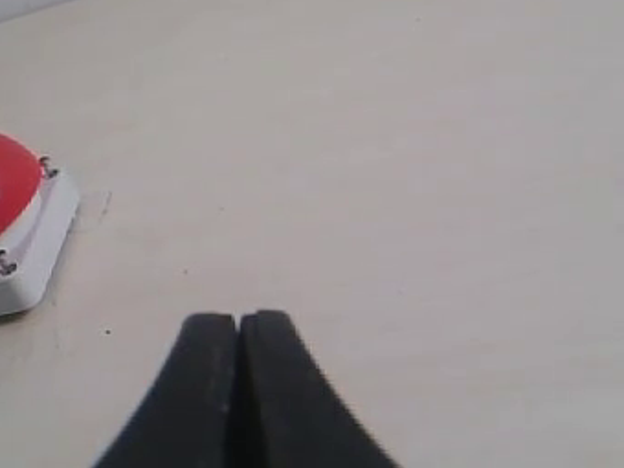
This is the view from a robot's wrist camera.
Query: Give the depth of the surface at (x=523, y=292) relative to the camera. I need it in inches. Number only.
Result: 13.9
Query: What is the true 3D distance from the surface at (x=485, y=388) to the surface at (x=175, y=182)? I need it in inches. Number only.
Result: 8.2
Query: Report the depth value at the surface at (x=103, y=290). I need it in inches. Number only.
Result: 16.7
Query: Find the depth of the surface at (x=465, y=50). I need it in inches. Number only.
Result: 19.0
